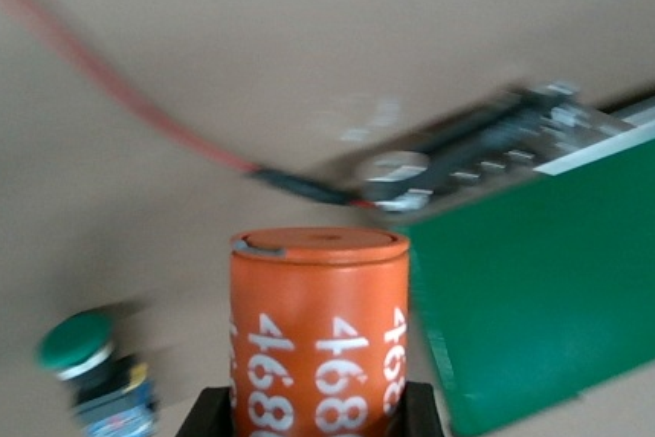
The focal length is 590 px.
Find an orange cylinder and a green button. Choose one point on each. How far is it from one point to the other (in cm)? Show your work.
Orange cylinder: at (316, 292), depth ≈ 12.8 cm
Green button: at (80, 335), depth ≈ 32.2 cm
Offset in the image plane ≈ 15.3 cm
Depth offset = 32.2 − 12.8 = 19.4 cm
Straight-line distance = √(offset in the image plane² + depth offset²) = √(15.3² + 19.4²) = 24.7 cm
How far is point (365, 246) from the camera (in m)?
0.134
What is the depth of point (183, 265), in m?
0.342
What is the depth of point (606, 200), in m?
0.304
